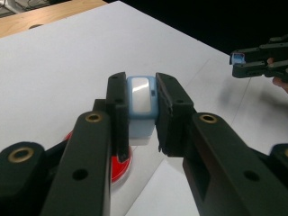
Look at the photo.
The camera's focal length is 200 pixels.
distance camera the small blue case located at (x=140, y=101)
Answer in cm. 10 cm
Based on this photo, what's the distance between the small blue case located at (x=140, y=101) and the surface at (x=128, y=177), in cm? 14 cm
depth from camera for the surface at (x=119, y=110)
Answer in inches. 3 in
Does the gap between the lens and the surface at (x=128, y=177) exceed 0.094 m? Yes
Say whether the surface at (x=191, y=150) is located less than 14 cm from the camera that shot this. Yes
